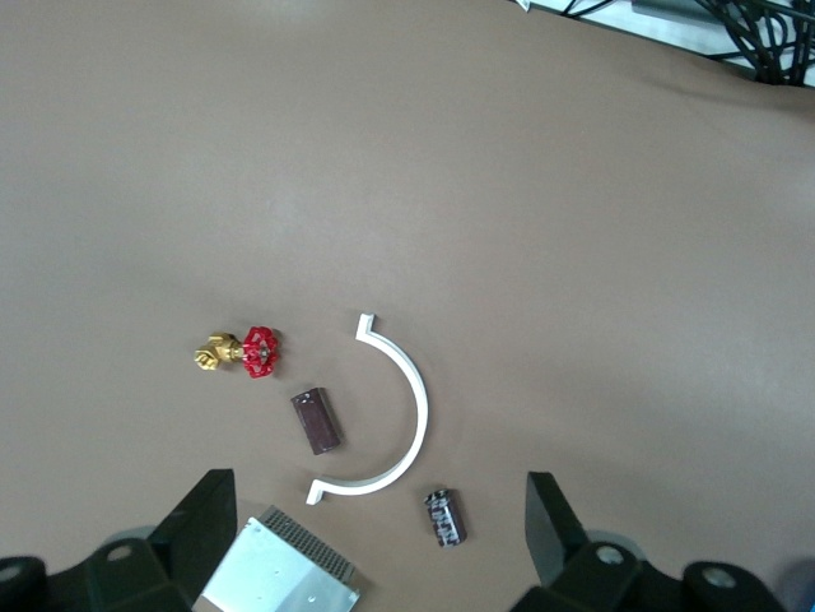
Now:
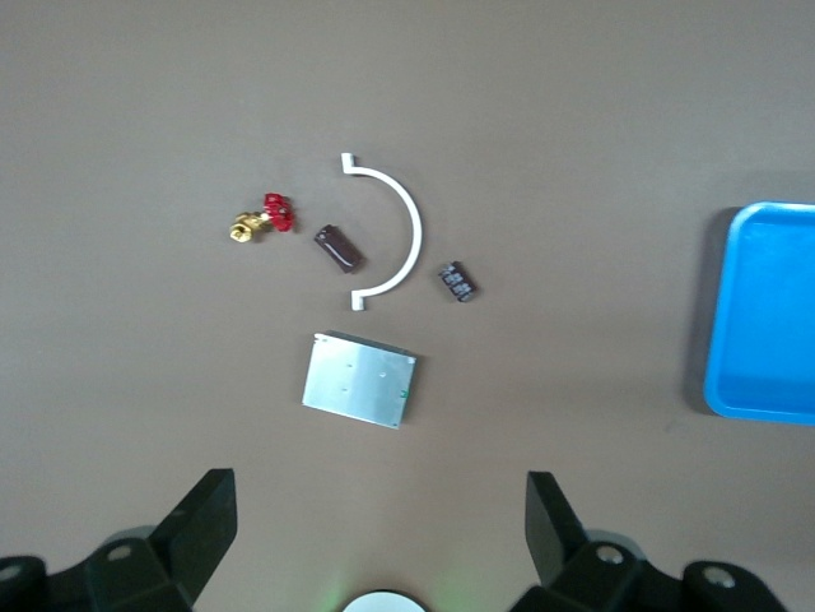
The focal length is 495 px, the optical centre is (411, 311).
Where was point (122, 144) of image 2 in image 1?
[116, 199]
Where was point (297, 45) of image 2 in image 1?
[356, 164]
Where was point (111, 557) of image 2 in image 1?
on the gripper
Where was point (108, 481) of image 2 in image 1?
out of view
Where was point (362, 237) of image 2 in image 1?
[350, 414]
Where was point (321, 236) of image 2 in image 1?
[301, 399]
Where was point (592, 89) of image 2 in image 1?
[692, 348]
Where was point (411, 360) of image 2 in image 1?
[354, 596]
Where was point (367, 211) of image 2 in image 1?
[368, 385]
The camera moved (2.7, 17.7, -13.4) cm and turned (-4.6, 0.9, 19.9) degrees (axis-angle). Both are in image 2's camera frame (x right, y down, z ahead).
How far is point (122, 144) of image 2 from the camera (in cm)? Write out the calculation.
Match in image 1: (116, 199)
Lens distortion: small
With the camera's turn undone = (116, 199) rotated by (4.6, -0.9, -19.9) degrees = (74, 268)
Shift in y = 268 - 144 = 124 px
Pixels from centre = 268 - 311 = -43 px
Depth = (focal length · move down - pixels from centre · move ahead) / shift = (495 · 17.7 - (-43) · (-13.4)) / 124 = (8761.5 - 576.2) / 124 = 8185.3 / 124 = 66.0 cm
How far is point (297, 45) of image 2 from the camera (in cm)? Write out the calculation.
Match in image 1: (356, 164)
Lens distortion: small
With the camera's turn undone = (356, 164) rotated by (4.6, -0.9, -19.9) degrees = (292, 150)
Shift in y = 150 - 45 = 105 px
Pixels from centre = 150 - 311 = -161 px
Depth = (focal length · move down - pixels from centre · move ahead) / shift = (495 · 17.7 - (-161) · (-13.4)) / 105 = (8761.5 - 2157.4) / 105 = 6604.1 / 105 = 62.9 cm
